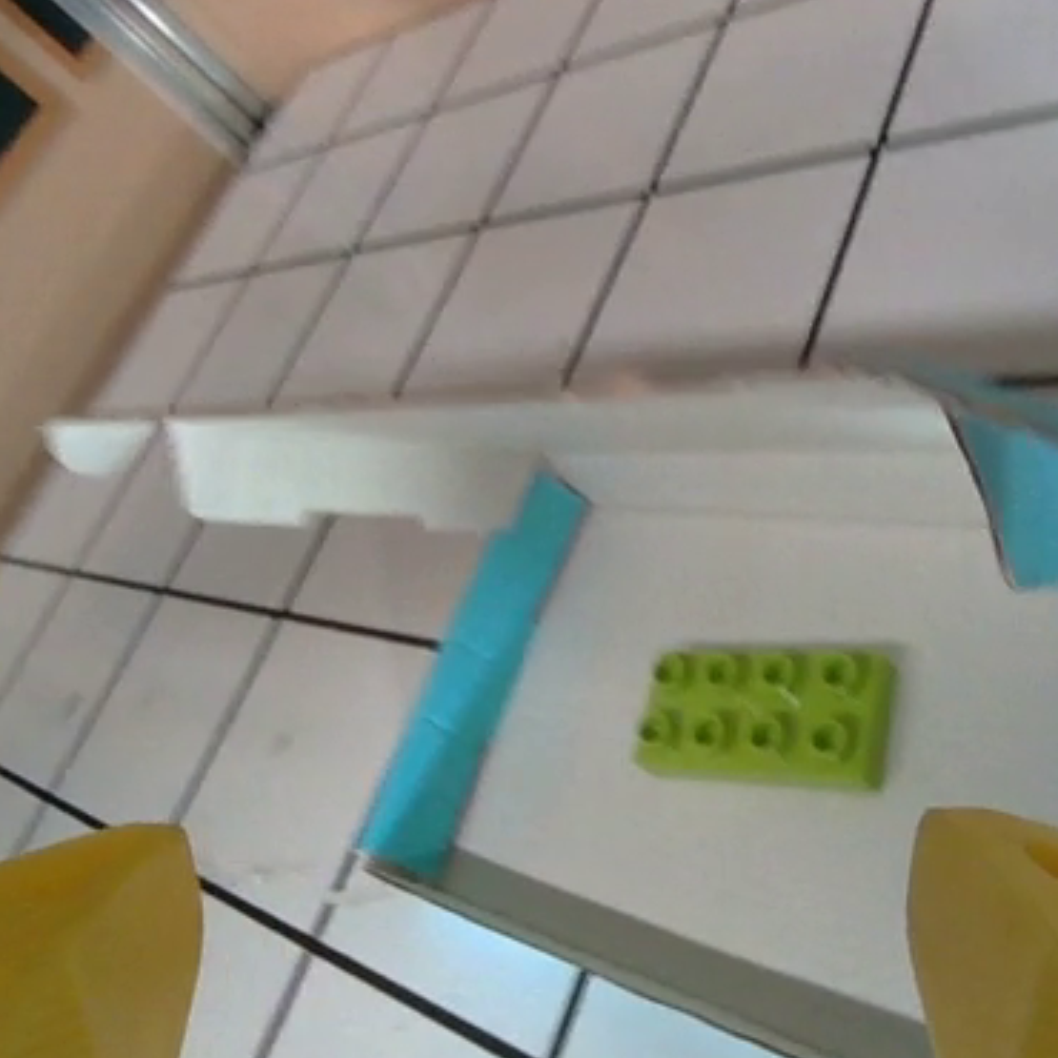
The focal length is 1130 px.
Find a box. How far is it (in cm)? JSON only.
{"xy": [876, 513], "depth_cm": 29.9}
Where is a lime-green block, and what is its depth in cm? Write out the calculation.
Location: (730, 713)
Edges: (763, 782), (769, 651)
Apparent size = sqrt((769 - 763)**2 + (782 - 651)**2) = 131 px
True size ~ 3.2 cm
Depth = focal length * true size / apparent size = 1130 * 3.2 / 131 = 27.6 cm
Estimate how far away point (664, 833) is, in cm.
28.7
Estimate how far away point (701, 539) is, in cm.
33.5
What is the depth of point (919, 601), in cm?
27.9
